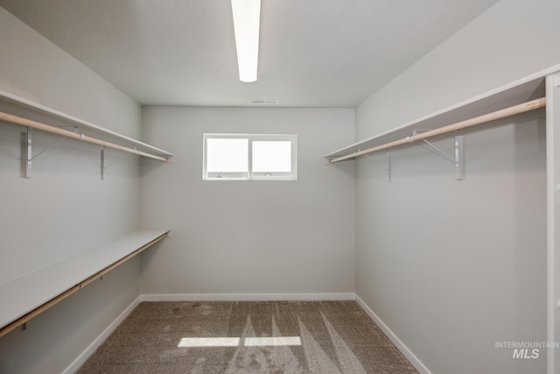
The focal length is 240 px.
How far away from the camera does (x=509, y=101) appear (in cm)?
101

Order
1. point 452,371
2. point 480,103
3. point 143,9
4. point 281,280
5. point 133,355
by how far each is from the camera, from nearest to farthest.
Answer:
1. point 480,103
2. point 143,9
3. point 452,371
4. point 133,355
5. point 281,280

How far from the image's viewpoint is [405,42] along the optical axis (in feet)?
5.17

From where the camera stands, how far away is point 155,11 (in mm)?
1289

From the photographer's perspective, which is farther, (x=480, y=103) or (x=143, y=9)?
(x=143, y=9)

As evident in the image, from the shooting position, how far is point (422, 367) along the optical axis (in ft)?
5.77

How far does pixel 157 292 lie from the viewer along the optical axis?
2875mm

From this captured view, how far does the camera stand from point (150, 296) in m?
2.86

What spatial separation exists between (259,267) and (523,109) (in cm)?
266

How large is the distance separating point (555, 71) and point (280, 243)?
257 centimetres

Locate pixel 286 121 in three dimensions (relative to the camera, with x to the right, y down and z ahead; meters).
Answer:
(0.08, -0.81, 2.97)

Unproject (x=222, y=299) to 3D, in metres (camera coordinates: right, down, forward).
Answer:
(-0.69, 1.36, 2.88)

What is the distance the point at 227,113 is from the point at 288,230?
1.61m

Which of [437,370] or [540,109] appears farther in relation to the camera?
[437,370]

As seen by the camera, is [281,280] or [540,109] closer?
[540,109]

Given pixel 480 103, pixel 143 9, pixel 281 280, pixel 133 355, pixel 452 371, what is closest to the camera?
pixel 480 103

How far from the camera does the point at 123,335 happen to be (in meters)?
2.20

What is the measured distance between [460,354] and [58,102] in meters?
3.08

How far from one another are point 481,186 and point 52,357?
284 centimetres

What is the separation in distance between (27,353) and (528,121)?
2.93 metres

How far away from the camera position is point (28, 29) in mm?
1421

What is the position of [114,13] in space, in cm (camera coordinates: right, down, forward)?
(-90, -94, 130)

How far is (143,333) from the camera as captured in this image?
2.23 m
